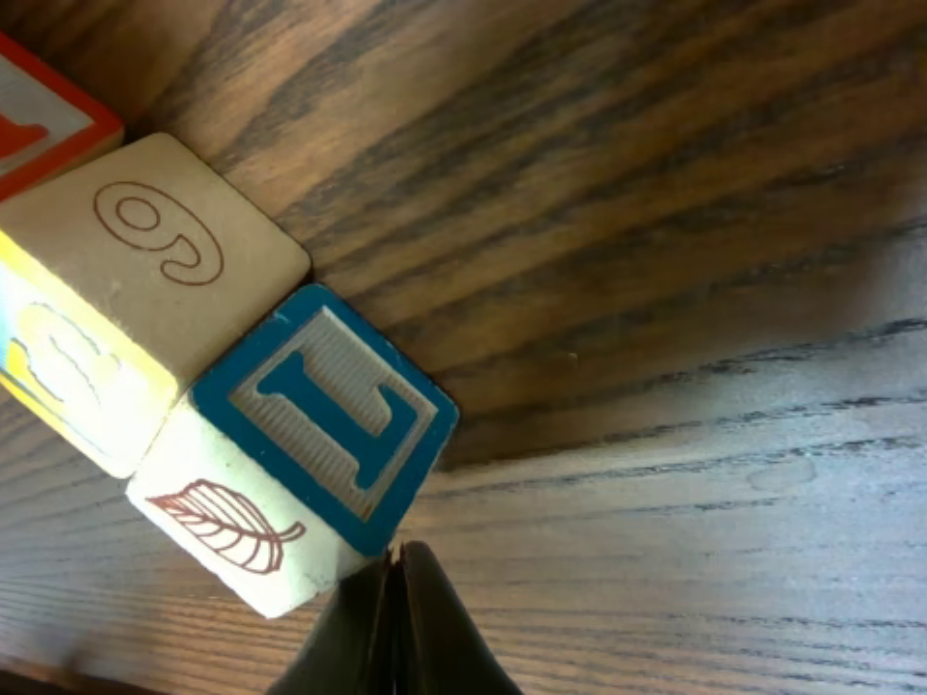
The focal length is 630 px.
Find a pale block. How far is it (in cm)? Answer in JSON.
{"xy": [132, 263], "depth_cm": 7.6}
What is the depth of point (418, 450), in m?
0.087
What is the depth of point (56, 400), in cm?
8.4
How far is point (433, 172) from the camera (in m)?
0.077
